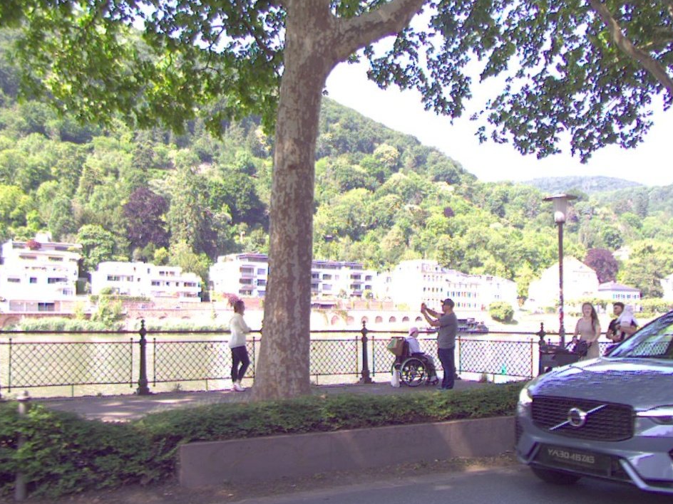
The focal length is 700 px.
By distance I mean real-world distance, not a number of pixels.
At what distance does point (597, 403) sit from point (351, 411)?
2.23 m

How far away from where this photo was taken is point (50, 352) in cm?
1137

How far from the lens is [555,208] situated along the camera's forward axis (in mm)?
14190

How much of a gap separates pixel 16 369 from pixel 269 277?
17.1 feet

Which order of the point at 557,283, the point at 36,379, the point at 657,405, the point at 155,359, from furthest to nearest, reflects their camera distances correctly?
the point at 557,283 → the point at 155,359 → the point at 36,379 → the point at 657,405

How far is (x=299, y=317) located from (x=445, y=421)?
232cm

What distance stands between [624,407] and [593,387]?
0.29 m

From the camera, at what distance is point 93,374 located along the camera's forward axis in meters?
11.7

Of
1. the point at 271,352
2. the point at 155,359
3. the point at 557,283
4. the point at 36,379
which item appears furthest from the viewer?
the point at 557,283

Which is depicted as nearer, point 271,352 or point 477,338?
point 271,352

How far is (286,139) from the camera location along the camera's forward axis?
8.74 meters

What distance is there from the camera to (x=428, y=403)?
734 cm

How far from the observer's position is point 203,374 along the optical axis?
13.0 metres

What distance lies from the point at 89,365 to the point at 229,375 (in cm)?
267

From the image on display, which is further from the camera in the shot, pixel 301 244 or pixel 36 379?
pixel 36 379

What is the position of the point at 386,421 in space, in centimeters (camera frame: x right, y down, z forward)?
(49, 162, 695)

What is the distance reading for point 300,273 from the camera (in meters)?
8.80

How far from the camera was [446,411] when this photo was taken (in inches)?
303

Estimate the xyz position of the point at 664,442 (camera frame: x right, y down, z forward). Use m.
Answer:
(2.47, 1.39, 5.44)

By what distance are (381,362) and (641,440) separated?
1002 cm

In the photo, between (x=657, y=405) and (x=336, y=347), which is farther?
(x=336, y=347)

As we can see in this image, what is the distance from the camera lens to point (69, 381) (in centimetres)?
1158

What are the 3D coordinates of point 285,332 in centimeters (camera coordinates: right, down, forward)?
(-64, 96, 864)
